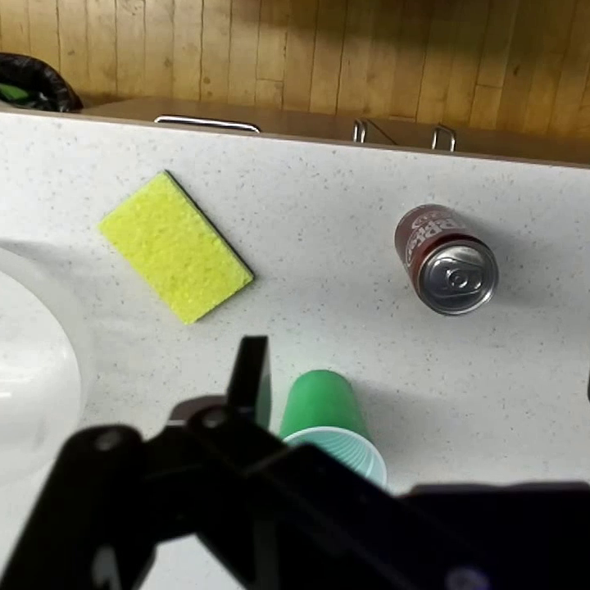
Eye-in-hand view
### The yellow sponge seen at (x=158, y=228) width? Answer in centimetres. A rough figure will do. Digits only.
7

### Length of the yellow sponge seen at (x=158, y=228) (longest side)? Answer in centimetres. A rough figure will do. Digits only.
11

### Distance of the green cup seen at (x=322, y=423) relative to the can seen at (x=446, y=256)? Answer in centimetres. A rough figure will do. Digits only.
14

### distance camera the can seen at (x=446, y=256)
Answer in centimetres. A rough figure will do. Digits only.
39

